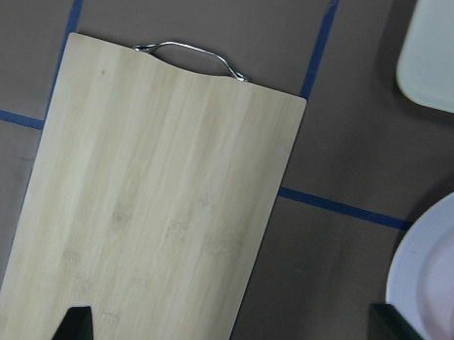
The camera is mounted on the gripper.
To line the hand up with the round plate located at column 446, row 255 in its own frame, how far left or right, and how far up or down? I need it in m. Right by 0.236 m and down by 0.072 m.
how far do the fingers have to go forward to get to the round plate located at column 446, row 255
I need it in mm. 276 mm.
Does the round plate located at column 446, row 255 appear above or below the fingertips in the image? Above.
